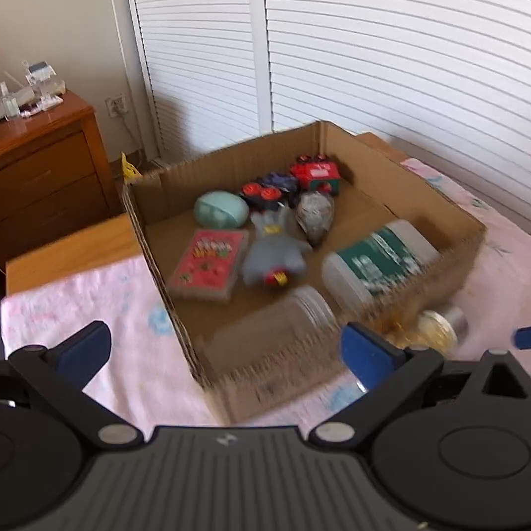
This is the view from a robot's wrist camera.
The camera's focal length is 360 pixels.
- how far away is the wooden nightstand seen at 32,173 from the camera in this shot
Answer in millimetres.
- 894 millimetres
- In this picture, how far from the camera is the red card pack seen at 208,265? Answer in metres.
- 0.285 metres
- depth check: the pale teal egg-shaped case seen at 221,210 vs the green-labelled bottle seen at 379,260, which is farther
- the pale teal egg-shaped case
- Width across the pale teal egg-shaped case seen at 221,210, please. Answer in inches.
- 2.0 inches
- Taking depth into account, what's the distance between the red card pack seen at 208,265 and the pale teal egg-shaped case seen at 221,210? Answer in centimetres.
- 5.7 centimetres
